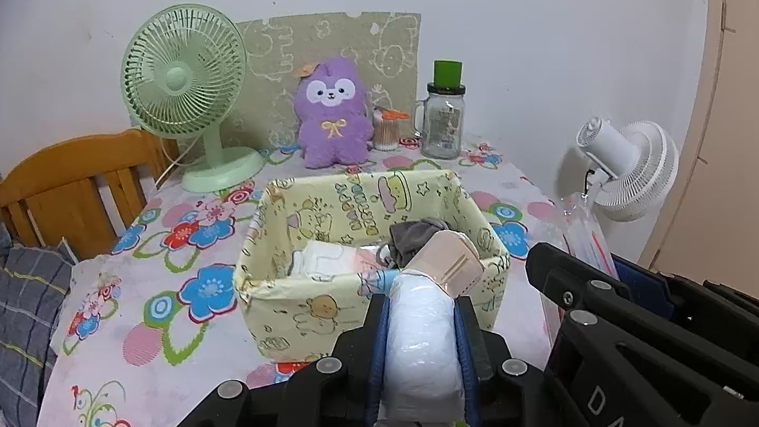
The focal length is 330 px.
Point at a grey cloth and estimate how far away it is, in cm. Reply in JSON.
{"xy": [409, 237], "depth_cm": 27.9}
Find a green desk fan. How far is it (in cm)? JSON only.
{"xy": [185, 58], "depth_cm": 33.2}
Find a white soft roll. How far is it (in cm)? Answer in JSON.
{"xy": [421, 388], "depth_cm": 8.3}
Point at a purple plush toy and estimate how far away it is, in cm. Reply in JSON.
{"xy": [330, 103], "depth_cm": 54.2}
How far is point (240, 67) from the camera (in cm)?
39.6
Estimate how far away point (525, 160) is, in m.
0.842
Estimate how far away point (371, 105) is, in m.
0.669
